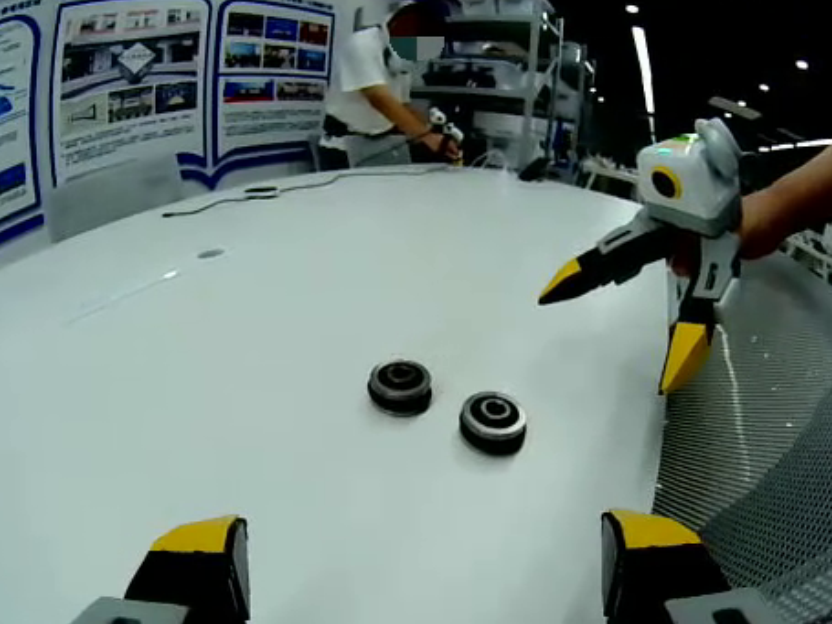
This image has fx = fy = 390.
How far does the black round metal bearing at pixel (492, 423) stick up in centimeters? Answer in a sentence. In this pose, the height of the black round metal bearing at pixel (492, 423) is 1.9 centimeters.
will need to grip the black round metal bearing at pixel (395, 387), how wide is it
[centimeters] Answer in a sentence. The width of the black round metal bearing at pixel (395, 387) is 4.1 centimeters.
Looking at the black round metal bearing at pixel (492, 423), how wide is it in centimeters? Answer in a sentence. The width of the black round metal bearing at pixel (492, 423) is 4.1 centimeters.
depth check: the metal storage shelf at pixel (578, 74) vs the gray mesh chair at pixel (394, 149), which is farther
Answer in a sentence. Between the metal storage shelf at pixel (578, 74) and the gray mesh chair at pixel (394, 149), the more distant from the lens is the metal storage shelf.
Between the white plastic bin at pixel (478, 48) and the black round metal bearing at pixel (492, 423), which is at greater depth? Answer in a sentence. Between the white plastic bin at pixel (478, 48) and the black round metal bearing at pixel (492, 423), the greater distance from the camera belongs to the white plastic bin.
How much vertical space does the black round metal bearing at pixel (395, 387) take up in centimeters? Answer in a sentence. The black round metal bearing at pixel (395, 387) rises 2.0 centimeters from the work surface.
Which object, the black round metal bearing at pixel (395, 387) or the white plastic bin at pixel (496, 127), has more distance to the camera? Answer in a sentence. Out of the black round metal bearing at pixel (395, 387) and the white plastic bin at pixel (496, 127), the one further from the camera is the white plastic bin.
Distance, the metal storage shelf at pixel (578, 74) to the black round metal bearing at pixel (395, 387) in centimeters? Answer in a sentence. The actual distance between the metal storage shelf at pixel (578, 74) and the black round metal bearing at pixel (395, 387) is close to 351.0 centimeters.
